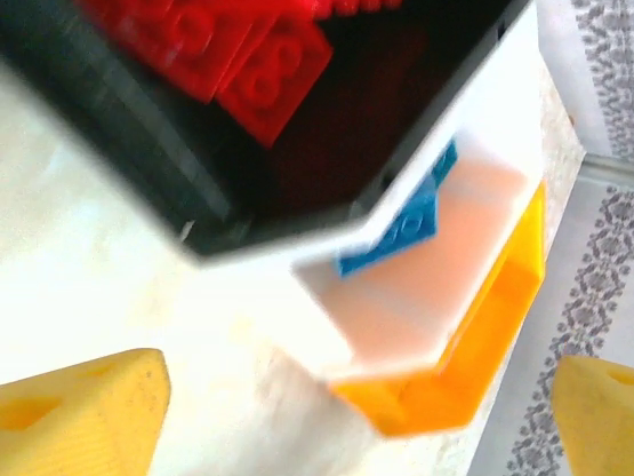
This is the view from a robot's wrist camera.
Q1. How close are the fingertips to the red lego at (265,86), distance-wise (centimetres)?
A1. 12

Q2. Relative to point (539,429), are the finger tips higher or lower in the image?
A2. Higher

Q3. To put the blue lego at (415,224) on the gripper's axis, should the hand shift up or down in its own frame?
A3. down

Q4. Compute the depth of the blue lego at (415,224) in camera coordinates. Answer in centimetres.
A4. 25

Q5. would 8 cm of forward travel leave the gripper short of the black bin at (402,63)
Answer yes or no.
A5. Yes

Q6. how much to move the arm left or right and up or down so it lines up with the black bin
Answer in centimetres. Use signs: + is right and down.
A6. (+2, -4)

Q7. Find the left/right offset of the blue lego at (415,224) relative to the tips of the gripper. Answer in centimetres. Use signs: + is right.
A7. +3

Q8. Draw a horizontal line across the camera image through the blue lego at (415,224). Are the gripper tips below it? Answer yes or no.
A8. Yes

